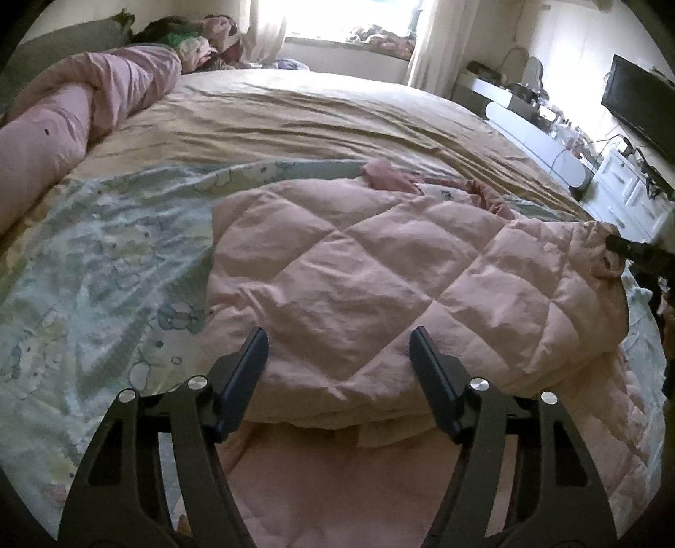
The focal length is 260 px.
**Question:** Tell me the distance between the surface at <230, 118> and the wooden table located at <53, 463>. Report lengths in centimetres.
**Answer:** I don't see a wooden table.

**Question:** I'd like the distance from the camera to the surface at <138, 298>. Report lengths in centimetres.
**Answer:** 19.5 centimeters

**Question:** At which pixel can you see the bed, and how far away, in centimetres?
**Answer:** <317, 114>, 55.1 centimeters

